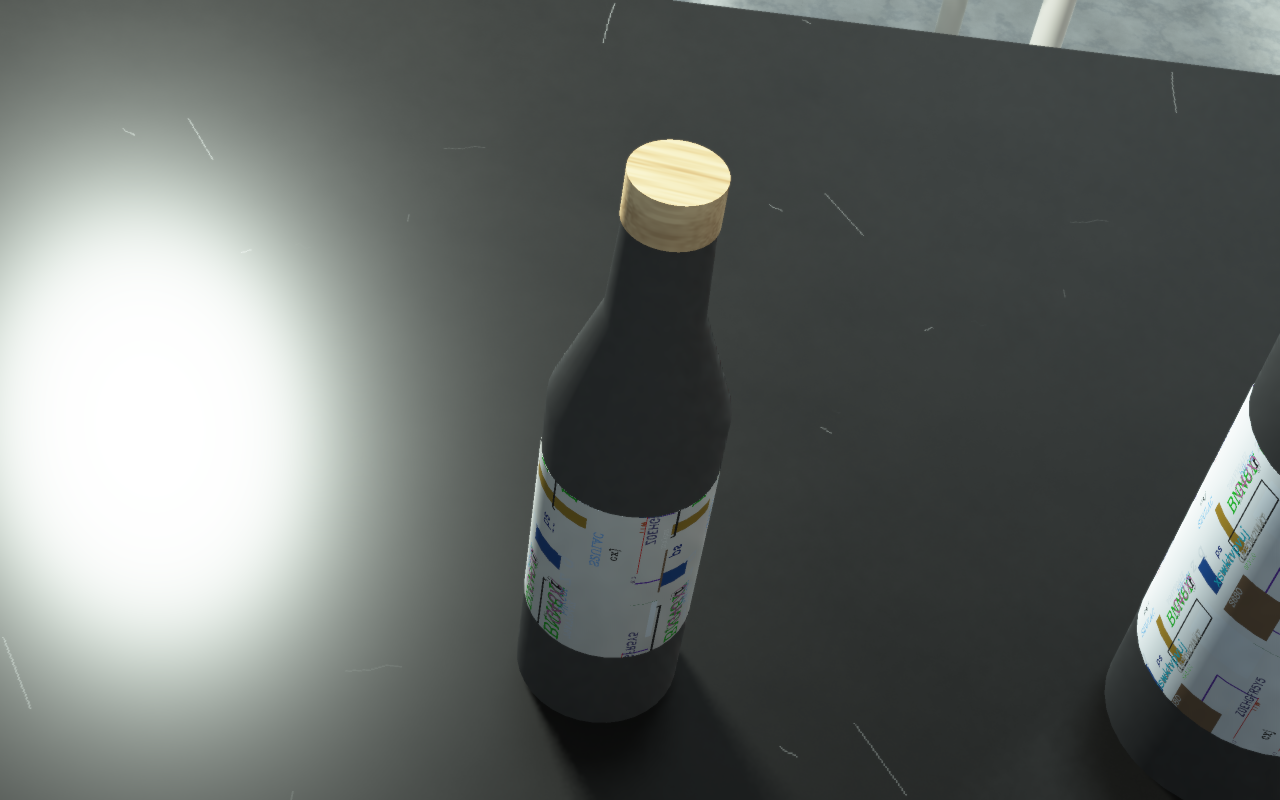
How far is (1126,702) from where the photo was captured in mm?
668

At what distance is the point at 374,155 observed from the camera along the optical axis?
86.6 centimetres

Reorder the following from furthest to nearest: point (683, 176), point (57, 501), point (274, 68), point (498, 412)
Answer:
point (274, 68)
point (498, 412)
point (57, 501)
point (683, 176)

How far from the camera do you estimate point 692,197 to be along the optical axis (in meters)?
0.50

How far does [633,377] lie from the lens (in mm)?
543

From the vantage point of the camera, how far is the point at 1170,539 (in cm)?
75.1

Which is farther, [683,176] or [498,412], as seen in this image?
[498,412]

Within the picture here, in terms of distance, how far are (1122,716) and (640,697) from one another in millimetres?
182

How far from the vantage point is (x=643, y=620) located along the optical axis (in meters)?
0.61

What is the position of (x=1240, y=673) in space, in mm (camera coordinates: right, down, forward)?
(204, 93, 610)

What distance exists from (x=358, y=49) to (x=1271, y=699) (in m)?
0.55

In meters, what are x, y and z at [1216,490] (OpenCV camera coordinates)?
(0.192, 0.030, 0.600)

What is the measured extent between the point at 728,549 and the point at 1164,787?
187 mm

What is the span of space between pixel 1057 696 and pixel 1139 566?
8.2 centimetres

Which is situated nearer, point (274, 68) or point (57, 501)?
point (57, 501)

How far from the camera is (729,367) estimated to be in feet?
2.60

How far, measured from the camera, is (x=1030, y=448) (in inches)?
30.67

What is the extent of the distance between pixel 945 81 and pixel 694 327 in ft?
1.56

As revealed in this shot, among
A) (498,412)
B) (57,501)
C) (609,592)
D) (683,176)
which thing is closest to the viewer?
(683,176)

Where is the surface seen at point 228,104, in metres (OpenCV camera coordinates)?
(-0.201, -0.145, 0.880)

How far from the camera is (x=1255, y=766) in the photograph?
63.6cm

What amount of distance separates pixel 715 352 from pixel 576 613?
0.367ft
